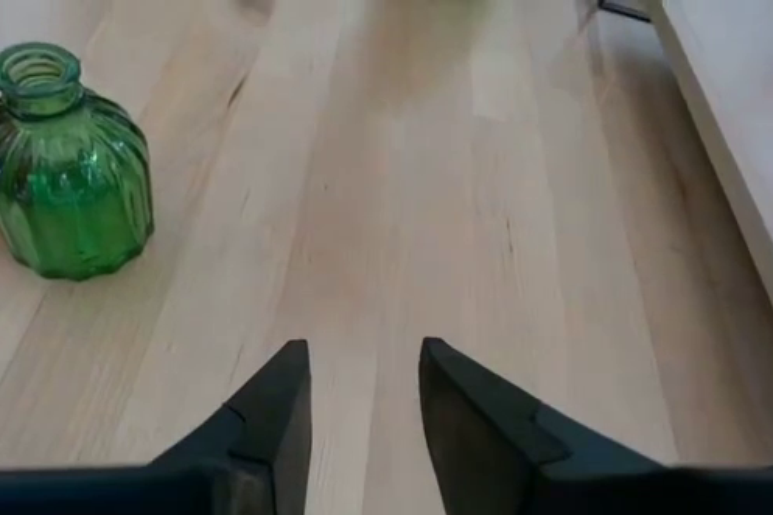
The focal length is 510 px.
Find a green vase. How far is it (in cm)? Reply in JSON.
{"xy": [59, 148], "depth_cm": 17.6}
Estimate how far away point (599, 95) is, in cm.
36.2
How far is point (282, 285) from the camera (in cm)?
22.9
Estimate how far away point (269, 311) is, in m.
0.221
